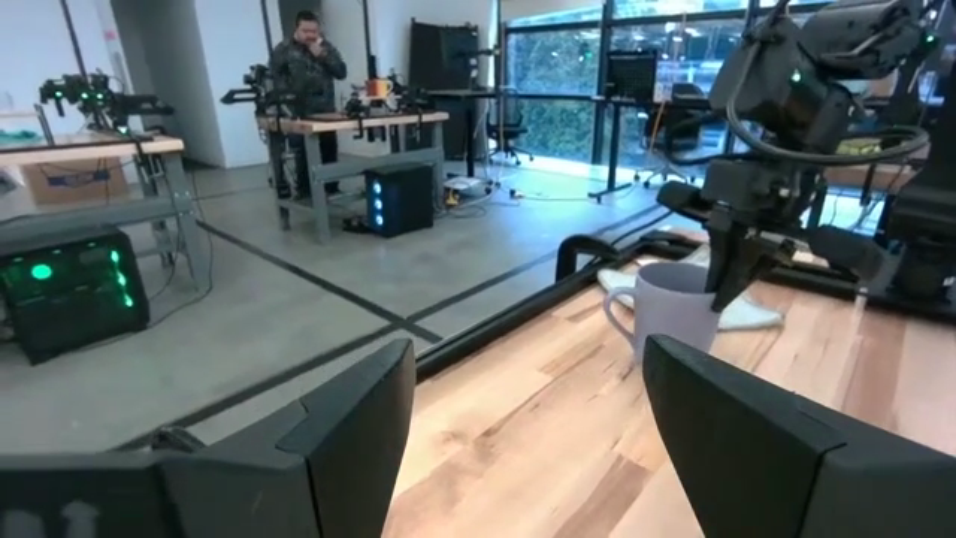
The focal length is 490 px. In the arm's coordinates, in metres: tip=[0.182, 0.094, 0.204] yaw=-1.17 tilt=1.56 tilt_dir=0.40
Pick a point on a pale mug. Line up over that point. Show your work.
Pale mug: at (672, 307)
Where the gripper would land: below the image
Error right in the image ≈ 0.169 m
Error up in the image ≈ 0.312 m
Image right, in the arm's axes = (cos(yaw), sin(yaw)) = (cos(-1.17), sin(-1.17)) = (0.390, -0.921)
Image up, in the arm's axes = (-sin(yaw), cos(yaw)) = (0.921, 0.390)
Move = error right × image right + error up × image up = 0.169 × (0.390, -0.921) + 0.312 × (0.921, 0.390) = (0.353, -0.034) m
Goal = tip + move = (0.182, 0.094) + (0.353, -0.034) = (0.535, 0.060) m
Length of the move = √(0.353² + (-0.034)²) = 0.355 m
Lined up before the move (within 0.02 m)? 0.355 ≥ 0.02, so no
